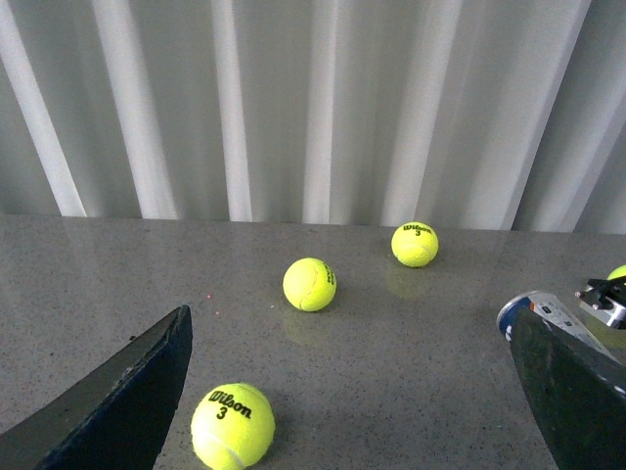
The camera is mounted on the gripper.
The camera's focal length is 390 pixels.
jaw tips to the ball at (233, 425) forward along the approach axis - 0.11 meters
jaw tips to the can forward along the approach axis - 0.25 meters
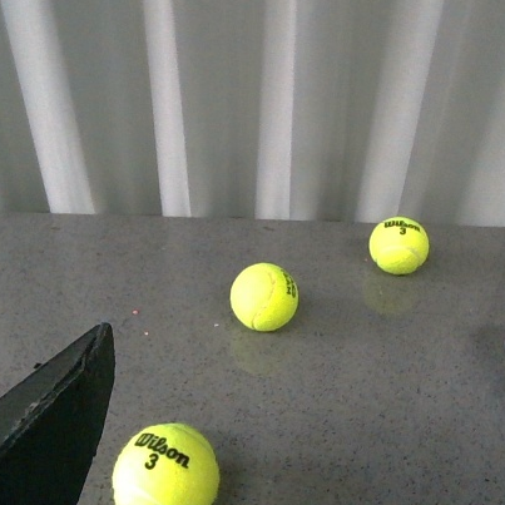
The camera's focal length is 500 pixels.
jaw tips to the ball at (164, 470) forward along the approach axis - 0.12 meters
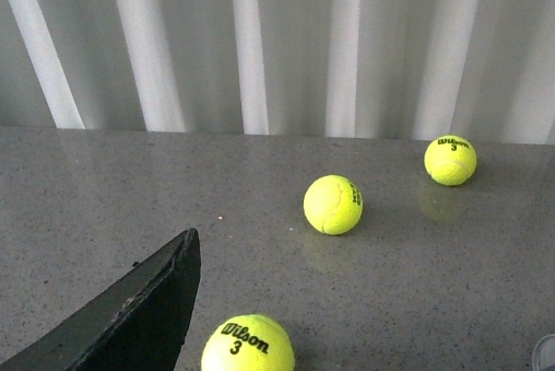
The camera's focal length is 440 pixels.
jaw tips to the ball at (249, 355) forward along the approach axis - 0.12 meters
